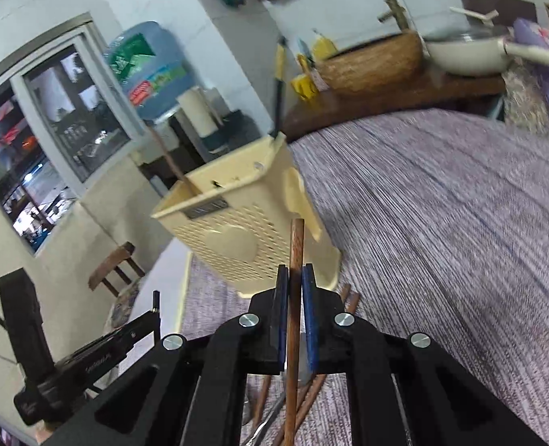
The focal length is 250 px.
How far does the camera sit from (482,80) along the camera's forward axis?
37.1 cm

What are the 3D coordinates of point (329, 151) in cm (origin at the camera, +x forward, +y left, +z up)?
(47.4, -11.0, 14.4)

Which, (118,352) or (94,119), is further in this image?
(94,119)

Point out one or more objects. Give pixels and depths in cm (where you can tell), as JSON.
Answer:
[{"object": "brown chopstick", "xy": [295, 246]}, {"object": "holder", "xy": [239, 230], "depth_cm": 20.4}]

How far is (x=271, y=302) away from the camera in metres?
0.094

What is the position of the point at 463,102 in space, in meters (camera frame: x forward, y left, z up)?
(0.455, -0.499, 0.317)

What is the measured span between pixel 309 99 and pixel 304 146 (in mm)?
503

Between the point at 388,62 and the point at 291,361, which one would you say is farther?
the point at 388,62

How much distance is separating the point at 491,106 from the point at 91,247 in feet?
4.608

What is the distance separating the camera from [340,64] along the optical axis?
0.572 meters

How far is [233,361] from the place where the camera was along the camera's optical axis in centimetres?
6.1

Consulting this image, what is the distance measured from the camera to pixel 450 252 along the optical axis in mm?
195

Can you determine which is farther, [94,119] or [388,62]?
[94,119]

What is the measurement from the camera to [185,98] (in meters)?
0.675

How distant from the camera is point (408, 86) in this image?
531mm

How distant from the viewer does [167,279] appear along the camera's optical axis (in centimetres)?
43.4

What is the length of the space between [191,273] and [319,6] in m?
1.099

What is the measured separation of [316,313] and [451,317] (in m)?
0.155
